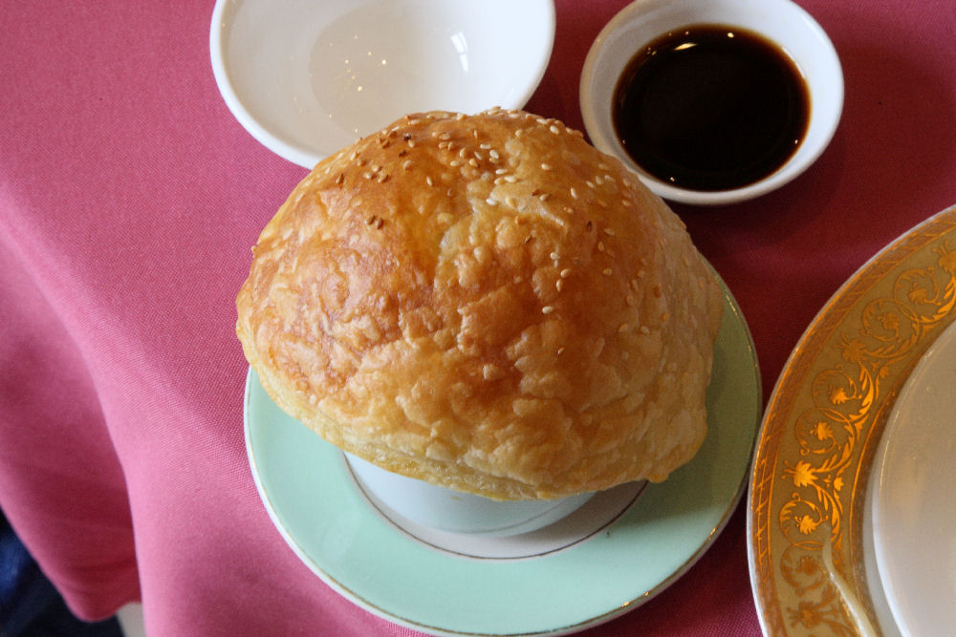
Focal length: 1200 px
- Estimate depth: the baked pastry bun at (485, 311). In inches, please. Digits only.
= 10.7
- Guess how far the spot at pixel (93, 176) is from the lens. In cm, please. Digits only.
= 40.1
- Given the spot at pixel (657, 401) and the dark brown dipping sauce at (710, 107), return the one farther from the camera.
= dark brown dipping sauce at (710, 107)
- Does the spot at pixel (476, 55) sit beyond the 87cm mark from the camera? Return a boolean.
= false
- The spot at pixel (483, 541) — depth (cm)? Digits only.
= 32.7
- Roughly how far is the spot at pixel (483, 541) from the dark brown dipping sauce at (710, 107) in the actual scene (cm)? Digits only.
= 15.6
